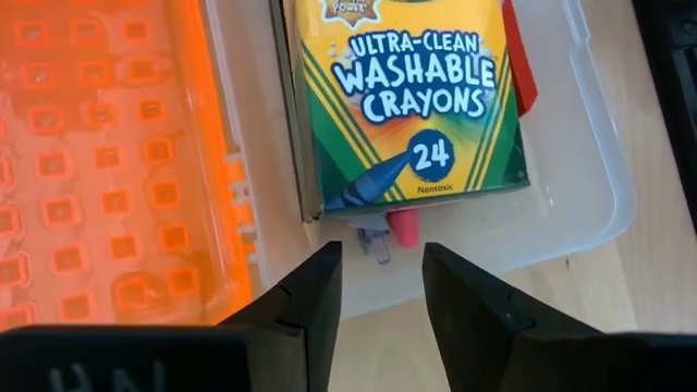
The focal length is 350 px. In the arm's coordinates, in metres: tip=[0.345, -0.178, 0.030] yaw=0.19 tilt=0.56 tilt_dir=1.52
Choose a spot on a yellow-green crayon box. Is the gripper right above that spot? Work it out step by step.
Yellow-green crayon box: pixel (412, 109)
Where the gripper would land: (362, 263)
Error right in the image ≈ 0.008 m
Error up in the image ≈ 0.048 m
Image right, in the arm's axes = (cos(yaw), sin(yaw)) = (cos(0.19), sin(0.19)) = (0.982, 0.189)
Image up, in the arm's axes = (-sin(yaw), cos(yaw)) = (-0.189, 0.982)
Move = error right * image right + error up * image up = 0.008 * (0.982, 0.189) + 0.048 * (-0.189, 0.982) = (-0.001, 0.049) m
Goal = tip + move = (0.345, -0.178) + (-0.001, 0.049) = (0.344, -0.129) m
Distance to move = sqrt((-0.001)^2 + 0.049^2) = 0.049 m
Lined up (within 0.02 m)? 0.049 >= 0.02, so no
